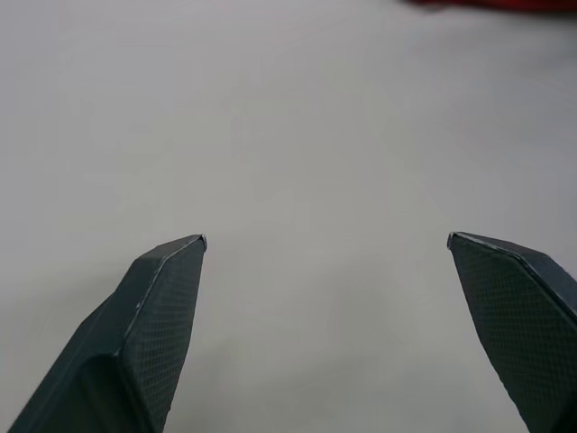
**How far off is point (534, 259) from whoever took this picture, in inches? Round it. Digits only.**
3

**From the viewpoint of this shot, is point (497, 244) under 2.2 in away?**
no

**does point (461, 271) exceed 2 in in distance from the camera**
yes

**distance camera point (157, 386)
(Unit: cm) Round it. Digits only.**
6

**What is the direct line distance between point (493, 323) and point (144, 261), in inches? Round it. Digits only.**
3

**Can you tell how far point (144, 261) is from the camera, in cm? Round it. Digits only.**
7

